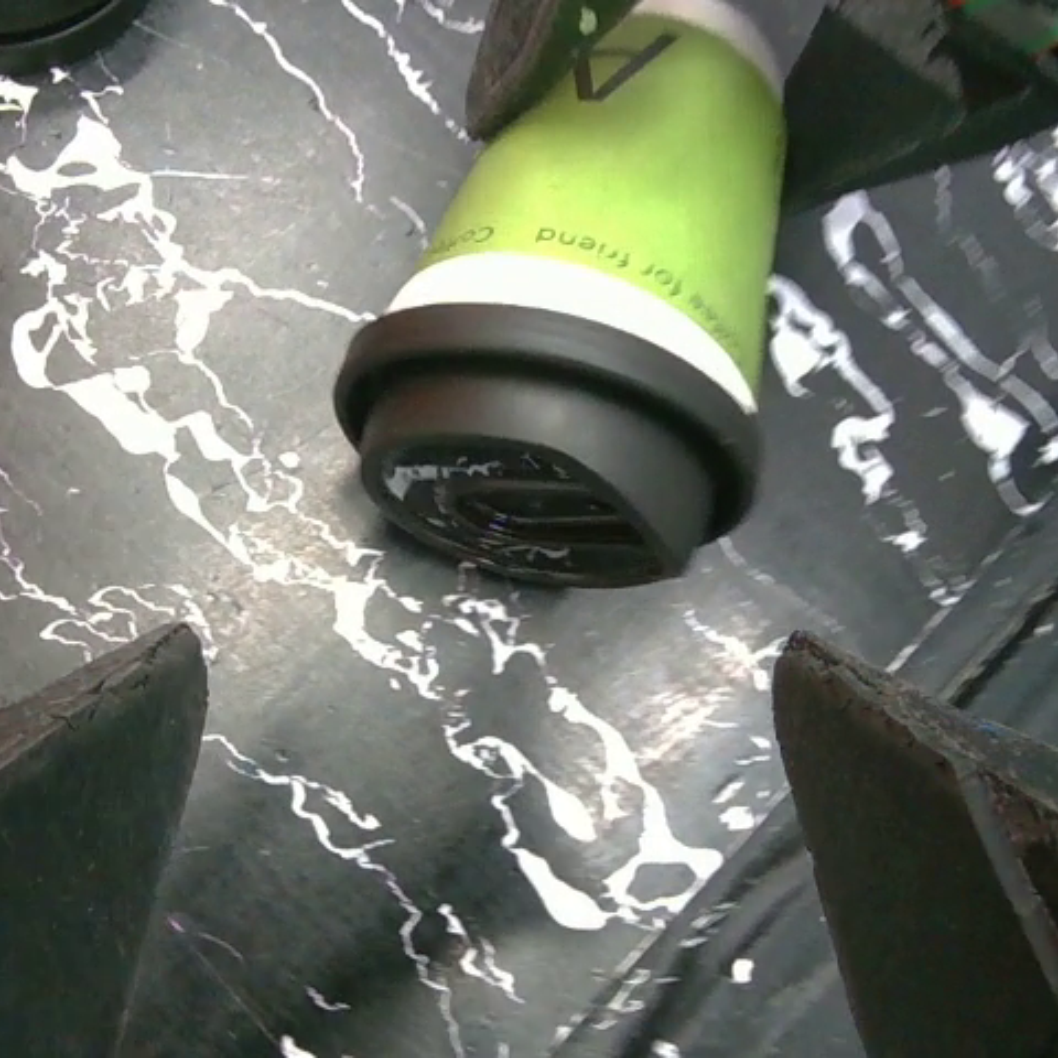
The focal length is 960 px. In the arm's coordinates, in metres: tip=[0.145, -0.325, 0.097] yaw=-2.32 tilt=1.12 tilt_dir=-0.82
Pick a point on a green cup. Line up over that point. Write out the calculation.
Green cup: at (549, 380)
Spot straight below the gripper: (440, 694)
Gap right in the image ≈ 0.011 m
Gap up in the image ≈ 0.047 m
Image right, in the arm's axes = (cos(yaw), sin(yaw)) = (cos(-2.32), sin(-2.32)) = (-0.681, -0.732)
Image up, in the arm's axes = (-sin(yaw), cos(yaw)) = (0.732, -0.681)
Move = gap right × image right + gap up × image up = 0.011 × (-0.681, -0.732) + 0.047 × (0.732, -0.681) = (0.027, -0.040) m
New position = tip + move = (0.145, -0.325) + (0.027, -0.040) = (0.172, -0.365) m
Distance to move = √(0.027² + (-0.040)²) = 0.048 m
Lined up already (within 0.02 m)? 0.048 ≥ 0.02, so no
